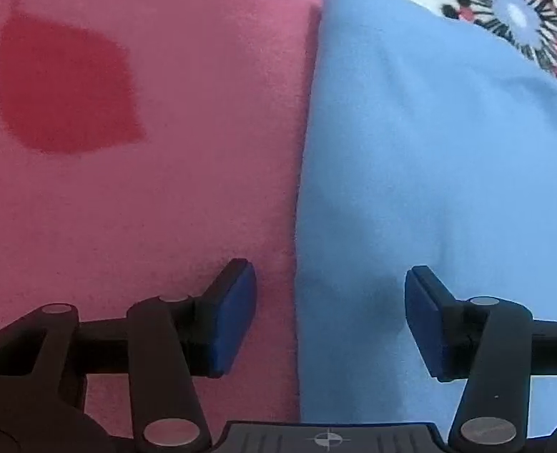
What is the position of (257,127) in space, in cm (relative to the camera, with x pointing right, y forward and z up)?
(-0.7, 16.8, 3.1)

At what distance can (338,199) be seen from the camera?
0.541 ft

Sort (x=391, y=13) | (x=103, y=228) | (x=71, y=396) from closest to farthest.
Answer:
1. (x=71, y=396)
2. (x=103, y=228)
3. (x=391, y=13)

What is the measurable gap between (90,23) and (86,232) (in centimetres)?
6.3

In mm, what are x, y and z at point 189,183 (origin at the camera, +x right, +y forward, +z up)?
(-26, 155, 12)

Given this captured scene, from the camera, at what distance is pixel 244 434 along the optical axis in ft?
0.219

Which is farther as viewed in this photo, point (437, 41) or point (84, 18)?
point (437, 41)

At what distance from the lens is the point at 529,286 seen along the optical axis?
7.85 inches

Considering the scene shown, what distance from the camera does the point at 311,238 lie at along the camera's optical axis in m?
0.161

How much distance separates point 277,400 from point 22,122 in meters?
0.108

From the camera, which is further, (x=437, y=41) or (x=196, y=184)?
(x=437, y=41)

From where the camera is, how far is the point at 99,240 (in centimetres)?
13.9

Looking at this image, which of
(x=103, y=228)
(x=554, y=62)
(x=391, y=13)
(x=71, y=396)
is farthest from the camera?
(x=554, y=62)

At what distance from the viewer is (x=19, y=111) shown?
0.133 metres

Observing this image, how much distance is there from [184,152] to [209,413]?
3.00 inches

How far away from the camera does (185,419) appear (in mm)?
69

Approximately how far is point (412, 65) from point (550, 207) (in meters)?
0.093

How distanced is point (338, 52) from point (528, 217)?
0.107 metres

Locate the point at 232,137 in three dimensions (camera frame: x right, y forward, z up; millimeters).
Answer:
(-14, 164, 28)

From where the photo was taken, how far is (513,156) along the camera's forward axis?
8.24 inches

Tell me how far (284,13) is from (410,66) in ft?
0.168

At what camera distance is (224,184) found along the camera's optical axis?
16.0 centimetres

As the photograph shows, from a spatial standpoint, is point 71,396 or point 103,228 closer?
point 71,396
